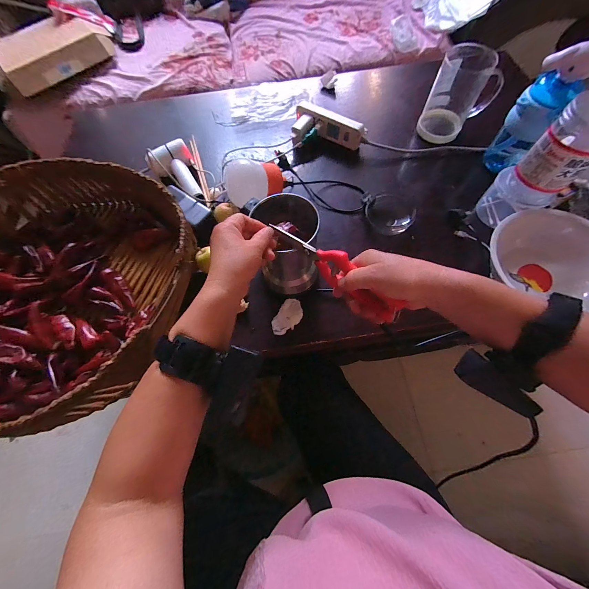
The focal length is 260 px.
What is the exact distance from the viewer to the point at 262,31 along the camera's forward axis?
1237 millimetres

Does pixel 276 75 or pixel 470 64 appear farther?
pixel 276 75

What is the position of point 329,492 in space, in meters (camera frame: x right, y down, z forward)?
(0.053, 0.297, 0.393)

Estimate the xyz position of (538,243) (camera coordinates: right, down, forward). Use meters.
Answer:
(0.467, -0.099, 0.502)

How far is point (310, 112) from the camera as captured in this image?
648mm

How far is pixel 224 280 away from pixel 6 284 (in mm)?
475

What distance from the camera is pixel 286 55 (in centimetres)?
113.0

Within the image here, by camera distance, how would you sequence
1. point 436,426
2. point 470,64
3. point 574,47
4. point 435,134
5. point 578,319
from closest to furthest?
point 578,319
point 574,47
point 470,64
point 435,134
point 436,426

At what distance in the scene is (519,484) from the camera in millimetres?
834

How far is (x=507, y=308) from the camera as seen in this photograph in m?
0.228

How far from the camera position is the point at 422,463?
839 mm

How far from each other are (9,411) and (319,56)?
1493 millimetres

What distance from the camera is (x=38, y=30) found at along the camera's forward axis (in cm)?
110.5

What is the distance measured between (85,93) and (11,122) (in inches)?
14.44

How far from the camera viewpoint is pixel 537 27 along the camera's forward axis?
1077mm

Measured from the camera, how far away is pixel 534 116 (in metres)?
0.483

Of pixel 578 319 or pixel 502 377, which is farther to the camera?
pixel 502 377

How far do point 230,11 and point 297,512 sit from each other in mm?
1921

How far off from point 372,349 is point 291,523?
0.320 m

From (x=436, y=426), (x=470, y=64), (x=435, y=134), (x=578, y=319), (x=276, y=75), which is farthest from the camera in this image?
(x=276, y=75)

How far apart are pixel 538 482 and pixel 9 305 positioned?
1.403 metres

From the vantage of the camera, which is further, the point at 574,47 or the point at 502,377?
the point at 574,47

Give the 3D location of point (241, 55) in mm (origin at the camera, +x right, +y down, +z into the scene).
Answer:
(-239, -1080, 1185)
